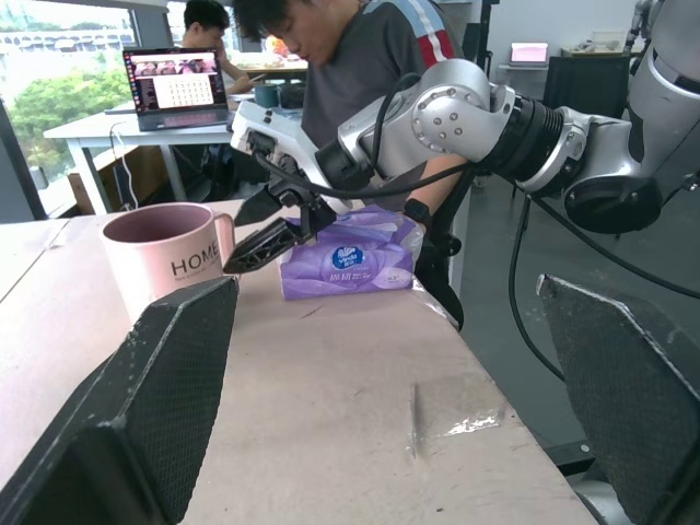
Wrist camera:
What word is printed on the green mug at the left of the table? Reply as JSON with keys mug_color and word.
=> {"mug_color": "pink", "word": "HOME"}
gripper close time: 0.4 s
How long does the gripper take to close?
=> The gripper close time is 0.4 s.
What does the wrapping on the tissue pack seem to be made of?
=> Thin, flexible plastic film
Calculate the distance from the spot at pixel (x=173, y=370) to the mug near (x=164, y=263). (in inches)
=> 10.0 inches
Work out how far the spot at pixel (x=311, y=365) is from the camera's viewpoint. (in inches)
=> 12.4 inches
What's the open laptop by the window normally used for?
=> It's normally used for computer work such as browsing, writing or programming.
